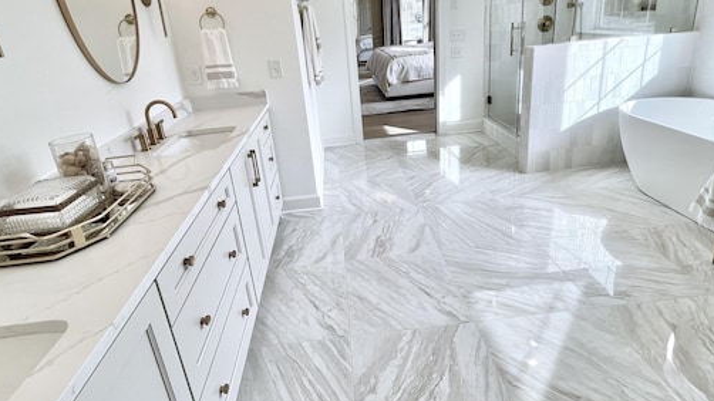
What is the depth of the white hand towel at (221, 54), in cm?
240.8
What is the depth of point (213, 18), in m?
2.447
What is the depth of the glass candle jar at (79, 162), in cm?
128.0
